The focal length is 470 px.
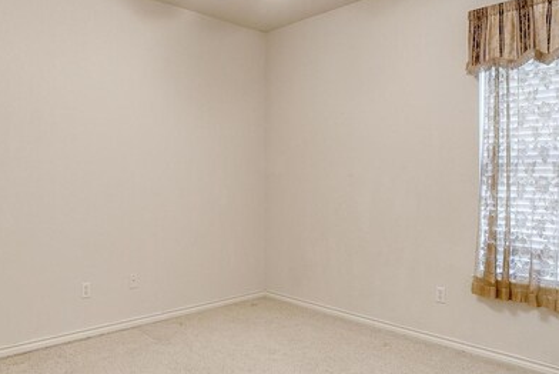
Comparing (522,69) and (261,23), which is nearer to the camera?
(522,69)

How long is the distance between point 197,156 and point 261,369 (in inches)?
75.0

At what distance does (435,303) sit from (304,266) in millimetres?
1244

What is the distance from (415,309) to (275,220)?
1559mm

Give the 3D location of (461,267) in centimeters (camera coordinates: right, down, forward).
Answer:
(123, 55, 331)

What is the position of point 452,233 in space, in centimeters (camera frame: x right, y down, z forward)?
(119, 32, 335)

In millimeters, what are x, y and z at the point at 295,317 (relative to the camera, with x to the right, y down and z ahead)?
(127, 1086, 3947)

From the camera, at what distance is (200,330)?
3543 mm

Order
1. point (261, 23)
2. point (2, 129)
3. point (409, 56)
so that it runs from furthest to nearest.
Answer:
point (261, 23) > point (409, 56) > point (2, 129)

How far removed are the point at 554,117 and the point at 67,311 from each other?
3384 mm

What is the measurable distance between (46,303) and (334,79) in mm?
2843

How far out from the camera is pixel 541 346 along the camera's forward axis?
2.97 meters

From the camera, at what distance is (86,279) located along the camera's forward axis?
3.33m

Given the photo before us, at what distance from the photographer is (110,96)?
135 inches

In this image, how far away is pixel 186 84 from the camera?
393 cm

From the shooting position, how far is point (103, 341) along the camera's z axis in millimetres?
3230

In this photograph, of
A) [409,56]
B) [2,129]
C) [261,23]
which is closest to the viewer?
[2,129]

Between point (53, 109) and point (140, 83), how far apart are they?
0.73 metres

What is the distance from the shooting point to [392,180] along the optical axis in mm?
3660

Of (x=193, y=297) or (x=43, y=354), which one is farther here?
(x=193, y=297)

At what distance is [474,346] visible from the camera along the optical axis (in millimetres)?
3248

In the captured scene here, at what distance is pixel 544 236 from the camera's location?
2.92 metres

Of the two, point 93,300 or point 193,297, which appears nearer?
point 93,300
